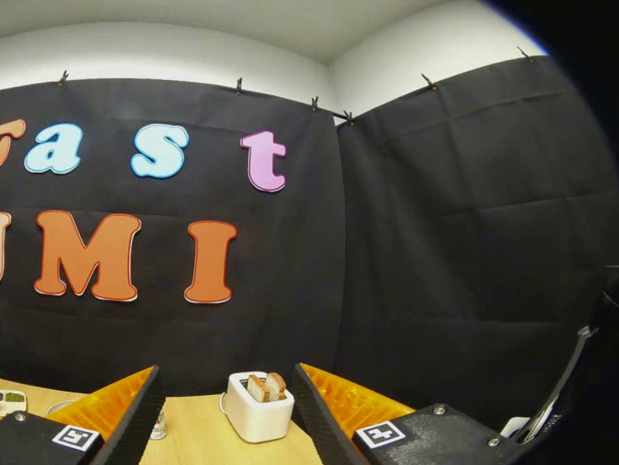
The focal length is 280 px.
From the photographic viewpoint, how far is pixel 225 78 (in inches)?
49.01

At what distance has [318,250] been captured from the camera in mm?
1036

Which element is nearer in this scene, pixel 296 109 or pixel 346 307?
pixel 346 307

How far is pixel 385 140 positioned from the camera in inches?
41.32

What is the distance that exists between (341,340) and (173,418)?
0.676 meters

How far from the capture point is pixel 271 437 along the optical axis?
0.474 m

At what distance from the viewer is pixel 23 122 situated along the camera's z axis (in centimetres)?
47.7

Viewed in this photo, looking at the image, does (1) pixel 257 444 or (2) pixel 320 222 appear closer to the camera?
(1) pixel 257 444

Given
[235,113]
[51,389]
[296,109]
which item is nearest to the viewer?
[51,389]

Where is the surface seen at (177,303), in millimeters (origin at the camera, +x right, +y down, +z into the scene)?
(-408, 257, 750)

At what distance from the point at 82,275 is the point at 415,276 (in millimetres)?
1064

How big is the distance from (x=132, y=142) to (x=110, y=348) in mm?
796

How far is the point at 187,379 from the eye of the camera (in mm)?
728

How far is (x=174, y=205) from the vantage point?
2.563ft

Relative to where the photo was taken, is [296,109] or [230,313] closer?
[230,313]

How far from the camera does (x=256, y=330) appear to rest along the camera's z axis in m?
0.879

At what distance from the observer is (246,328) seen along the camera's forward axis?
861 millimetres

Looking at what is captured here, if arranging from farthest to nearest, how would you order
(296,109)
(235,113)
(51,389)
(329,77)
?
(329,77) > (296,109) > (235,113) > (51,389)

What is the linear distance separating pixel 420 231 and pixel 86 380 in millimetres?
1274

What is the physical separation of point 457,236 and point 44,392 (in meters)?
1.439

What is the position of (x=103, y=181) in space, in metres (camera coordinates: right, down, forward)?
(-0.630, -0.201, 0.660)

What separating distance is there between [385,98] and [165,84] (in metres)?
1.191

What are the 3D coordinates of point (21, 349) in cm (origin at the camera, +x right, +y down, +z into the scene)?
(-91.1, 44.7, 41.6)
